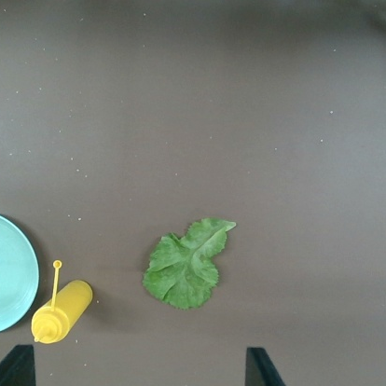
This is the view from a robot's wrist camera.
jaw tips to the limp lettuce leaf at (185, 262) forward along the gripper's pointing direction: 40.5 cm
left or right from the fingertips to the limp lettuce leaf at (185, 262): Right
